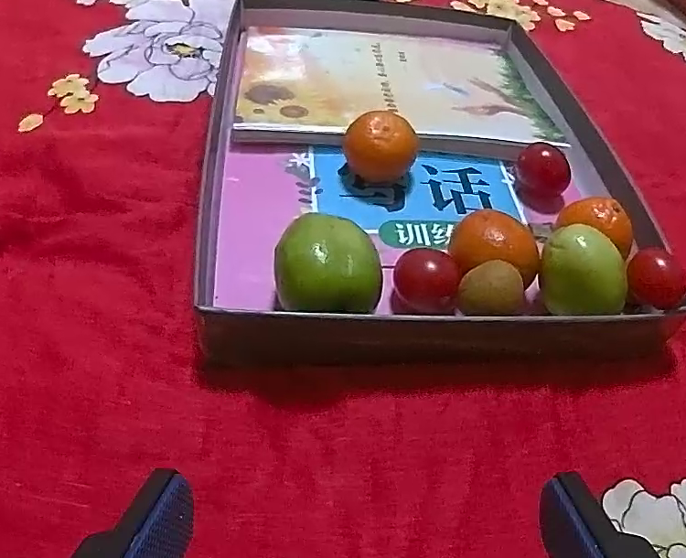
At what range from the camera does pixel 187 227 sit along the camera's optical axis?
0.270 metres

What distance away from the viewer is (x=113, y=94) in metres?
0.327

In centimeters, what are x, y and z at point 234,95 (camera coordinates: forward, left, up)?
(33.0, 6.7, 11.3)

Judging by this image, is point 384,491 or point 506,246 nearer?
point 384,491

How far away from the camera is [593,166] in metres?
0.323

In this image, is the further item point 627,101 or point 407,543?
point 627,101

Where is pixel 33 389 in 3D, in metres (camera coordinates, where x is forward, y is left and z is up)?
(0.202, 0.127, -0.042)

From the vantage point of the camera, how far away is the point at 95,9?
1.317 feet

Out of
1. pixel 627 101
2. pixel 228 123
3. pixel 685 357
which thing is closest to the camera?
pixel 685 357

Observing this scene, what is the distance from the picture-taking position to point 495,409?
22.5 cm

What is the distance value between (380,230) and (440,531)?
147 millimetres

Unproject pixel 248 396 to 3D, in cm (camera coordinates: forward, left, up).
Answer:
(21.7, 3.8, -4.6)

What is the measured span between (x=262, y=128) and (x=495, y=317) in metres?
0.171

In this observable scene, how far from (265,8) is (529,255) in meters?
0.292

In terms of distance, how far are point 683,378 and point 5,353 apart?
1.040ft

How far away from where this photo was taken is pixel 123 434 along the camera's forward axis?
0.645ft

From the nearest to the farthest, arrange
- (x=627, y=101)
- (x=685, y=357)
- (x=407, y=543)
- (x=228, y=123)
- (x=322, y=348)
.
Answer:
(x=407, y=543)
(x=322, y=348)
(x=685, y=357)
(x=228, y=123)
(x=627, y=101)

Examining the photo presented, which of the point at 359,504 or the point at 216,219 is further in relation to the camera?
the point at 216,219

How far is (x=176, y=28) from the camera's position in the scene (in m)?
0.392

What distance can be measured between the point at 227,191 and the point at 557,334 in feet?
0.578

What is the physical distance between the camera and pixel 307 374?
8.92 inches

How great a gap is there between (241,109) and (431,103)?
0.119 m

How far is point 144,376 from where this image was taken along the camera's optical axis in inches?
8.44
